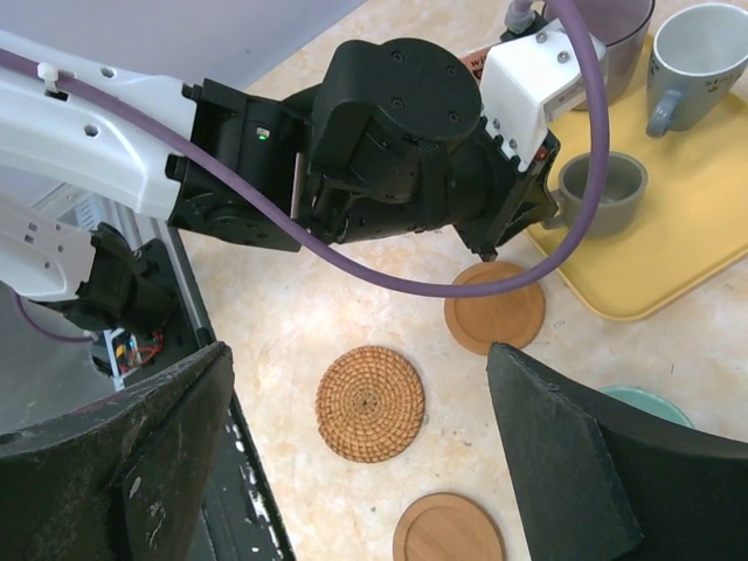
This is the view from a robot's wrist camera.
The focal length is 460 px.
the tray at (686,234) forward separation from fingertips along the approach axis (centimetres): 20.2
the tray lateral position vs fingertips (centimetres; positive means right): 27.4
lens-to-woven coaster at (369,394) distance (centimetres): 43.3
the grey cup at (627,178) distance from fingertips (centimetres): 32.8
tool tip to the grey-blue cup at (699,49) (centimetres): 40.9
the brown wooden coaster at (442,526) forward separation from fingertips along the approach axis (centimetres): 0.7
